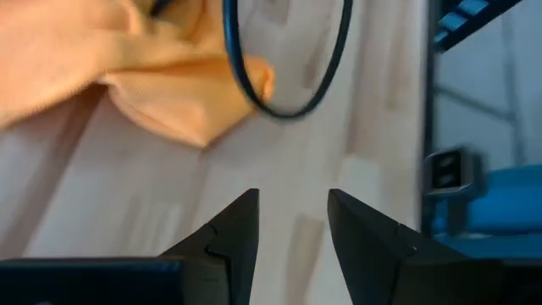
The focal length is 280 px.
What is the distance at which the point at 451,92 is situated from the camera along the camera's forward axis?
5.120 ft

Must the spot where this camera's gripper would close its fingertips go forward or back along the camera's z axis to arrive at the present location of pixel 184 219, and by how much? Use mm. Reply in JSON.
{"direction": "forward", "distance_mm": 103}

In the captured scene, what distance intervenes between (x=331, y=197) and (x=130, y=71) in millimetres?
179

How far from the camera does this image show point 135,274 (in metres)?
0.034

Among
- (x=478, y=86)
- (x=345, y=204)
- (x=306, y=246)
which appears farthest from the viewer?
(x=478, y=86)

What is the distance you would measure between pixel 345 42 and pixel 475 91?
69.24 inches

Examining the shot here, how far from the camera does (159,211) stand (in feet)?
0.687

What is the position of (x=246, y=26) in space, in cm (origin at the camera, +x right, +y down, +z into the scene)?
(-2.7, -13.0, 27.8)

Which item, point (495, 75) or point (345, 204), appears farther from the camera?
point (495, 75)

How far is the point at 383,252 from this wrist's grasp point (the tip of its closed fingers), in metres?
0.047

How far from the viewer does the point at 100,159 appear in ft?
0.676

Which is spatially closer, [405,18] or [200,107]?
[200,107]

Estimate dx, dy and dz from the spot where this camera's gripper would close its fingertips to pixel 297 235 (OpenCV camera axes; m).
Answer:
(0.011, 0.051, 0.128)

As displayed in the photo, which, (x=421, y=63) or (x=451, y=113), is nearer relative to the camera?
(x=421, y=63)

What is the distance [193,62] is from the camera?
8.90 inches

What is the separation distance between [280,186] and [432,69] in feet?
0.852

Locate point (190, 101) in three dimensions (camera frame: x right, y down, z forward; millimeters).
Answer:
(-65, -42, 216)

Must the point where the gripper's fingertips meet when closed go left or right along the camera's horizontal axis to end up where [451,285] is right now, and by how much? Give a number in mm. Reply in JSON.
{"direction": "right", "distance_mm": 19}

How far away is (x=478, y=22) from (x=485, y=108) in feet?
4.520

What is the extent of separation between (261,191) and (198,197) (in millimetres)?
53

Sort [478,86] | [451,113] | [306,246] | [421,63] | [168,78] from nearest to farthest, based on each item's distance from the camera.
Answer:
[168,78] → [306,246] → [421,63] → [451,113] → [478,86]

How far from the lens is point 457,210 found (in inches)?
10.00

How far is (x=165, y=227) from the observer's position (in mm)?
208

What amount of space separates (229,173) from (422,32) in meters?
0.320

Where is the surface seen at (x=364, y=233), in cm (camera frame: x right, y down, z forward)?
(2.5, 2.1, 7.4)

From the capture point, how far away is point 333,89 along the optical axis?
0.290 metres

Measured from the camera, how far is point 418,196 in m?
0.286
